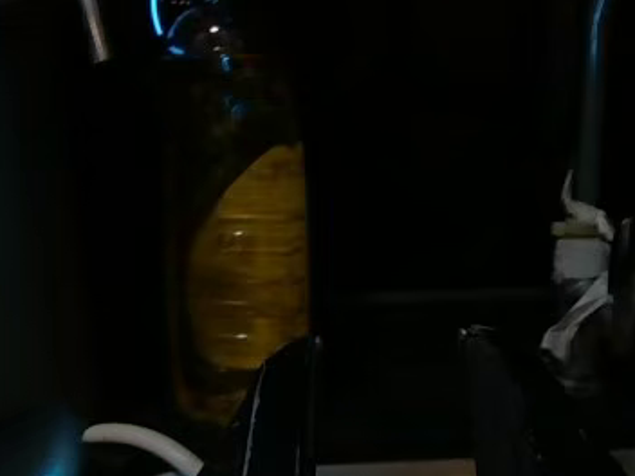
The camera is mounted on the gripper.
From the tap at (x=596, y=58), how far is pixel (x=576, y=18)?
Approximately 6.5 cm
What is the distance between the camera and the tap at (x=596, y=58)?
Approximately 40.5 cm
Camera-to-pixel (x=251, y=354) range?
Approximately 44.3 cm
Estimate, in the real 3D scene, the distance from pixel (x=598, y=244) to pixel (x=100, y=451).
Approximately 31.1 cm
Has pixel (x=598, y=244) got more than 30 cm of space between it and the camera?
Yep
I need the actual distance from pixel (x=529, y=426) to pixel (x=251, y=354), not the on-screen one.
Approximately 37.1 cm
